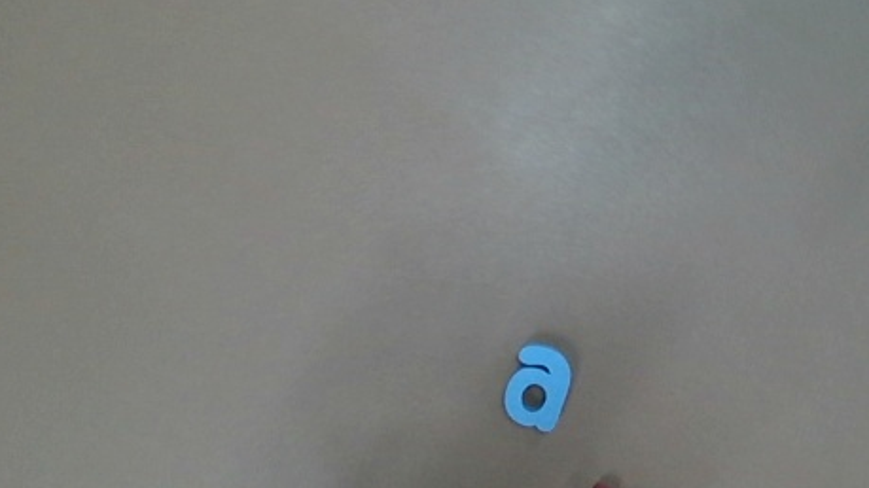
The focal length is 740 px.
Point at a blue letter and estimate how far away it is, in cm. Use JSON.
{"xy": [549, 373], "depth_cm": 29.8}
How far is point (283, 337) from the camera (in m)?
0.307
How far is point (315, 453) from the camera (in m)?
0.312
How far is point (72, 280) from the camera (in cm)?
30.9
